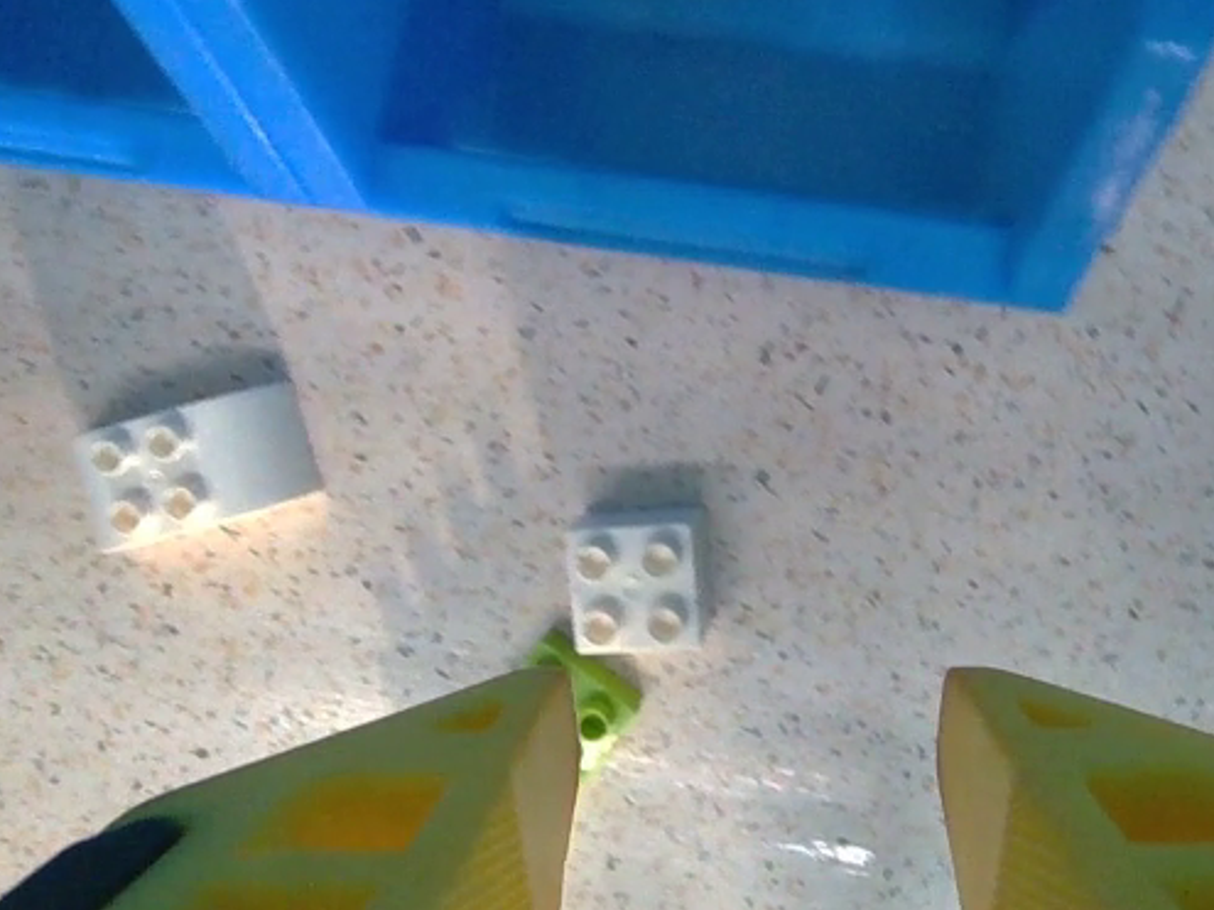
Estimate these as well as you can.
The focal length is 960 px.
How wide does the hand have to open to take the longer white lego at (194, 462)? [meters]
0.032 m.
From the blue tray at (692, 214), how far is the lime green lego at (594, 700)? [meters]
0.133 m.
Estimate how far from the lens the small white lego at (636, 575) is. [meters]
0.233 m.
